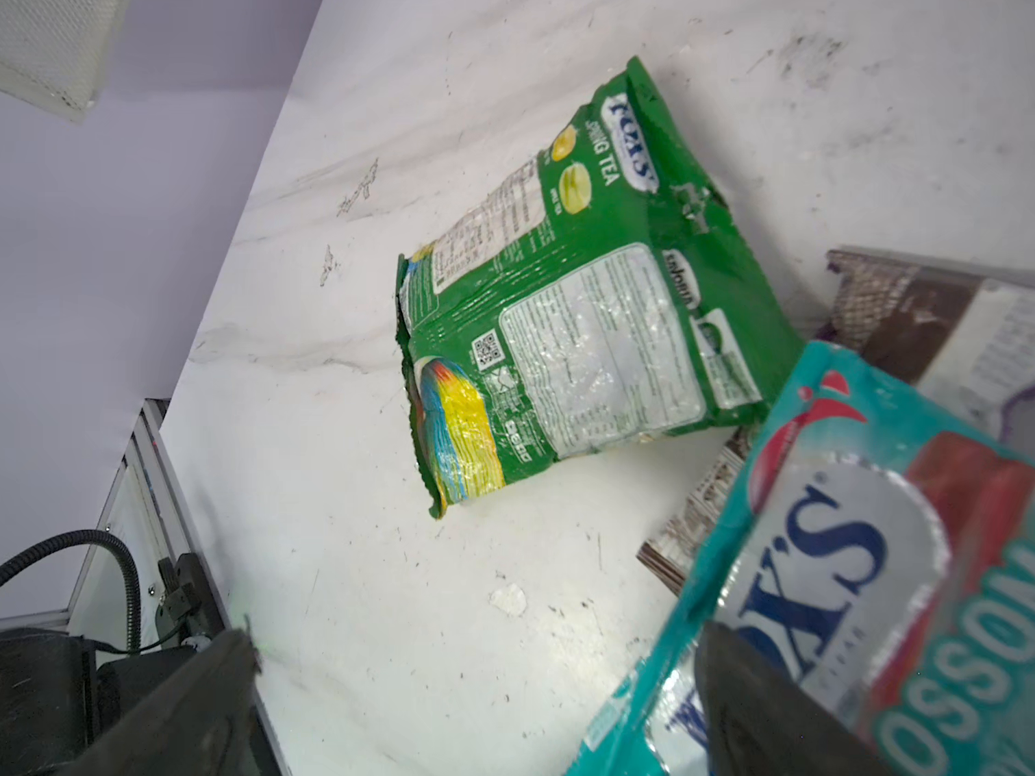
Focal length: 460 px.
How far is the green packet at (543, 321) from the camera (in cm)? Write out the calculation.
Physical size: about 13.8 cm
Opposite edges: (409, 396), (731, 219)
Size in the image = sqrt((731 - 409)^2 + (396 - 219)^2) = 367 px
Depth = focal length * physical size / size in the image = 460 * 13.8 / 367 = 17.3 cm
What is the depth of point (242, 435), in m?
0.36
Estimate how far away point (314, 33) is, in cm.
40.5
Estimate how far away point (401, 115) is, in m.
0.30
